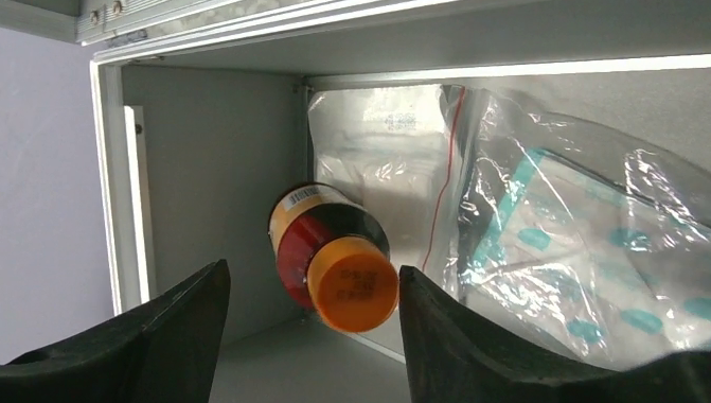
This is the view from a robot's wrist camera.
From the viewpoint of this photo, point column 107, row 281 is 57.5 cm away.
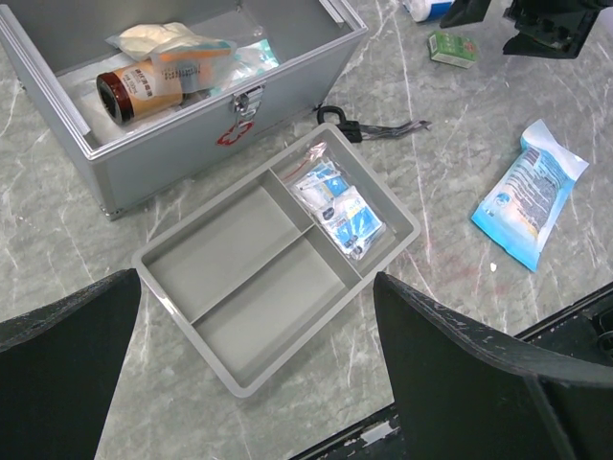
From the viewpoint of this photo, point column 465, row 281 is 45.2 cm away.
